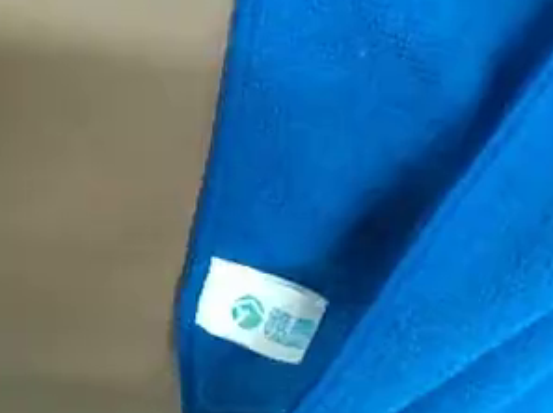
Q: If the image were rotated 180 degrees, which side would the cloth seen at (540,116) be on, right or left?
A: left
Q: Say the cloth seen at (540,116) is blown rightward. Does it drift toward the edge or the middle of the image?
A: the edge
